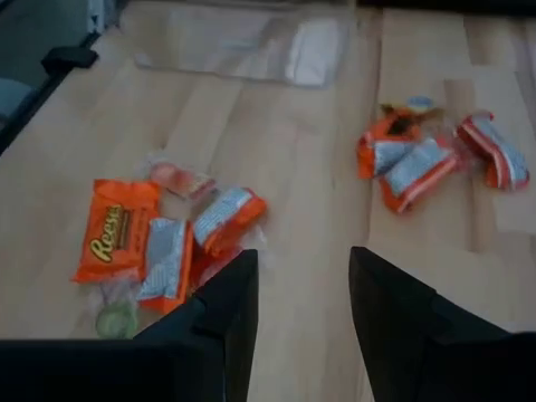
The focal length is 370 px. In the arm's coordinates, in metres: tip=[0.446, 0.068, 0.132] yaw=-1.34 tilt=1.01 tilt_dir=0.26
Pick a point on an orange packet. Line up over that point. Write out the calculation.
Orange packet: pixel (125, 201)
Where the gripper would land: (291, 371)
Gap right in the image ≈ -0.122 m
Gap up in the image ≈ 0.118 m
Image right, in the arm's axes = (cos(yaw), sin(yaw)) = (cos(-1.34), sin(-1.34)) = (0.229, -0.973)
Image up, in the arm's axes = (-sin(yaw), cos(yaw)) = (0.973, 0.229)
Move = gap right · image right + gap up · image up = -0.122 · (0.229, -0.973) + 0.118 · (0.973, 0.229) = (0.087, 0.146) m
Goal = tip + move = (0.446, 0.068) + (0.087, 0.146) = (0.533, 0.214) m
Length of the move = √(0.087² + 0.146²) = 0.170 m
Lined up before moving (within 0.02 m)? 0.170 ≥ 0.02, so no
